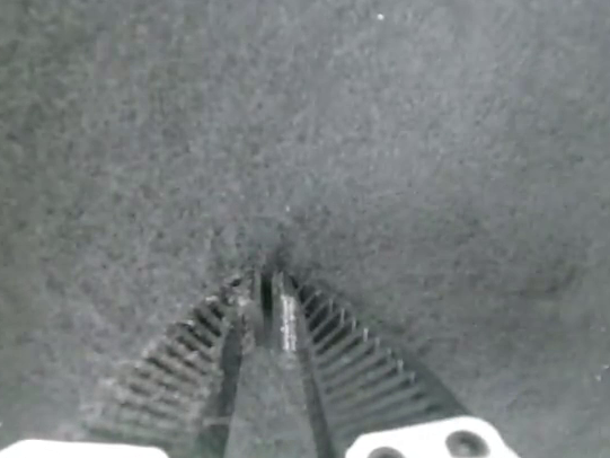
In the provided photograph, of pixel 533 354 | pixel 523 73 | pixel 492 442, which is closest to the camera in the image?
pixel 492 442

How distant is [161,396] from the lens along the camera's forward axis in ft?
0.28

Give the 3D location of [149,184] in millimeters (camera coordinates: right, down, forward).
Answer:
(-33, -9, 109)

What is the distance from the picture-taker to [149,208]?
4.35 inches

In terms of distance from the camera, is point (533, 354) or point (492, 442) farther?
point (533, 354)

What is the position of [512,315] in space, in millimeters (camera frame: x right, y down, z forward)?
(48, 20, 119)

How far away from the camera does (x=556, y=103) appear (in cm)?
10.1

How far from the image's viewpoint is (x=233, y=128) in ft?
0.34

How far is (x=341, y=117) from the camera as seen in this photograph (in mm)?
103

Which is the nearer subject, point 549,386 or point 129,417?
point 129,417

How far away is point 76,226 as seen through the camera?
0.11m

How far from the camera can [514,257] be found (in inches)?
4.46

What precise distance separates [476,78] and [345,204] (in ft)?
0.12

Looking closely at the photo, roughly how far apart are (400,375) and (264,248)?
0.136ft

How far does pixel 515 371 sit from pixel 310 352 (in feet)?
0.19

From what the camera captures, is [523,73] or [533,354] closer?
[523,73]

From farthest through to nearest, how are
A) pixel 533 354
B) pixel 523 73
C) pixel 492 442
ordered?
1. pixel 533 354
2. pixel 523 73
3. pixel 492 442

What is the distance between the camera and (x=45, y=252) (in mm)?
115

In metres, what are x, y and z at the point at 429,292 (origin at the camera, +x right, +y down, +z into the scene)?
(0.028, 0.014, 0.117)

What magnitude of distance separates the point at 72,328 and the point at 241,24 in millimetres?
79

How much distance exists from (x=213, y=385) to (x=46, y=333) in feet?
0.19

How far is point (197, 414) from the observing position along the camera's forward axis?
81 millimetres
